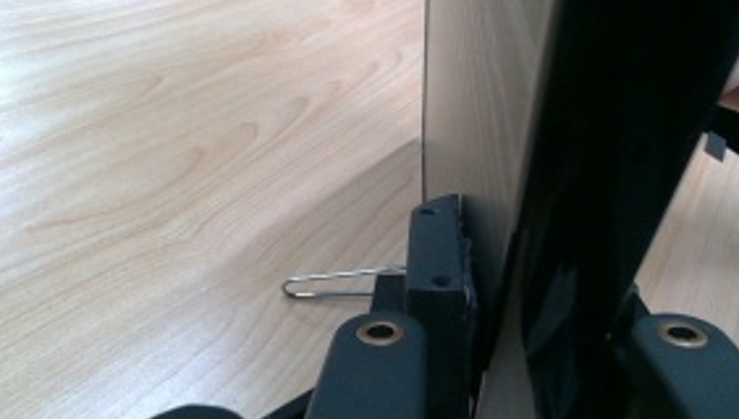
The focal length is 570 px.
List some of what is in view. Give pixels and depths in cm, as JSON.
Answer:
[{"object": "metal clip", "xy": [341, 281], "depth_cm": 30.2}]

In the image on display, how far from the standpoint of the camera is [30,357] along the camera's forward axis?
23.7 centimetres

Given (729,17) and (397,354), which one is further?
(397,354)

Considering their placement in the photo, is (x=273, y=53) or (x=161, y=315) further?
(x=273, y=53)

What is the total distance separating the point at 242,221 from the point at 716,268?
1.134ft

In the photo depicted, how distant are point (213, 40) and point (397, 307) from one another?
14.46 inches

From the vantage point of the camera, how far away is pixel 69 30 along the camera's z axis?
380 mm

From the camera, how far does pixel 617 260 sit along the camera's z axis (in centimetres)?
6.1

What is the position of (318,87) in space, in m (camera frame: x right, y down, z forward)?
(-0.034, -0.086, 0.413)

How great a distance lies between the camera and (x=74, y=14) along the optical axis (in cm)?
39.2

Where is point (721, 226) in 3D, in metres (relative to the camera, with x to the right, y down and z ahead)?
(0.296, 0.014, 0.444)

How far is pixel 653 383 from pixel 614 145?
31mm

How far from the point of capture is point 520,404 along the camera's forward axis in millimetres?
80

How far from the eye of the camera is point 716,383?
0.060 metres

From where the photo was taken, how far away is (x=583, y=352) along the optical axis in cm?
7.2

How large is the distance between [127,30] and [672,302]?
0.407 meters

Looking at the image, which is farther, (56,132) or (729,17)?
(56,132)

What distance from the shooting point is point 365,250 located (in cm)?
32.1
